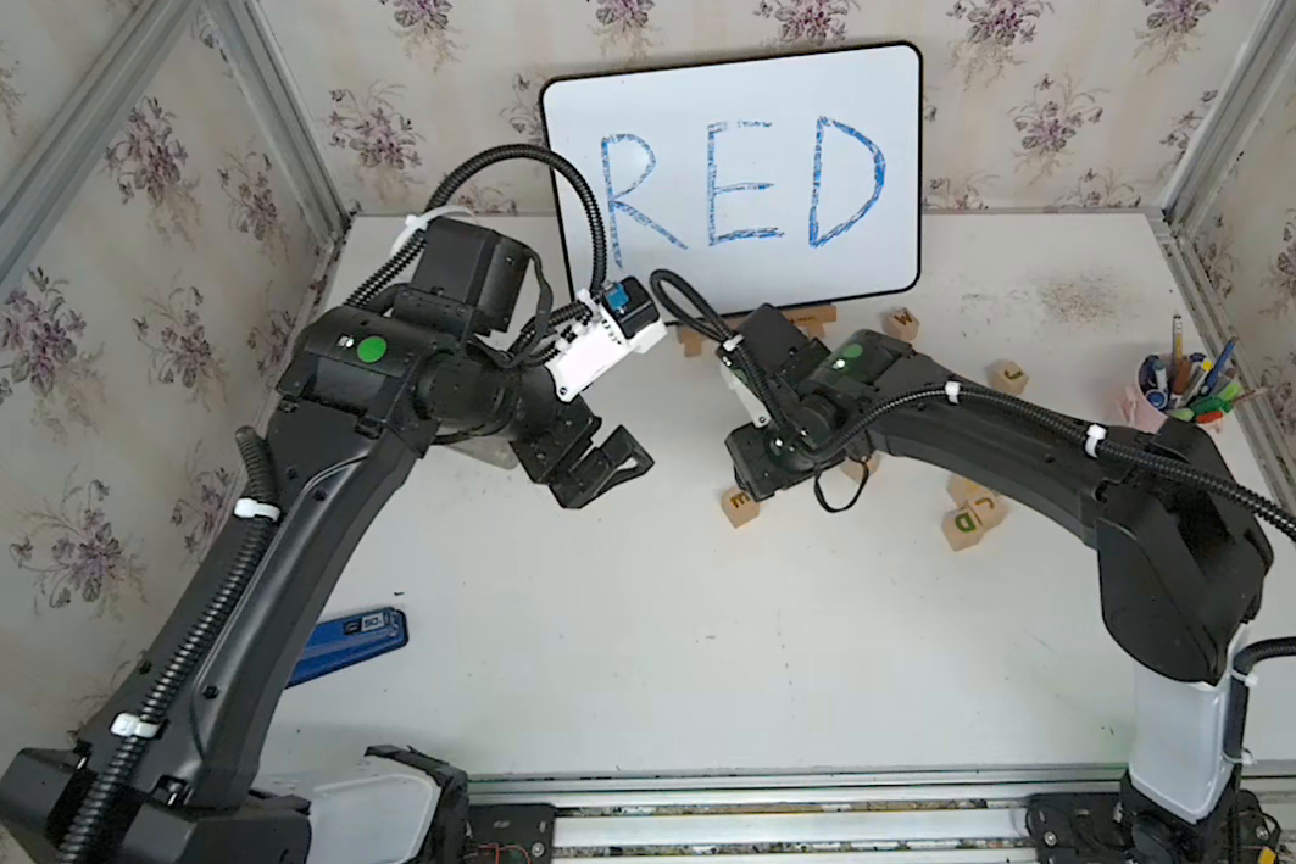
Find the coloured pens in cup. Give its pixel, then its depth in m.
(1186, 388), 0.928 m
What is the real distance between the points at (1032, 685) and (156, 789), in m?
0.718
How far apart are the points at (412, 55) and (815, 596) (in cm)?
77.6
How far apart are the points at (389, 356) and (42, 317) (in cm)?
49.2
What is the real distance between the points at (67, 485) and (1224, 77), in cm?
132.0
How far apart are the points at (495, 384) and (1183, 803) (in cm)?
55.9
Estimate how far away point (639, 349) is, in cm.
63.5
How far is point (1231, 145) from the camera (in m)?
1.160
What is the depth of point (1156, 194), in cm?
126.1
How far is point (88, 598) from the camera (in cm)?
79.8
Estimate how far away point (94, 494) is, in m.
0.808
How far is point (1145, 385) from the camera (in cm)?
93.1
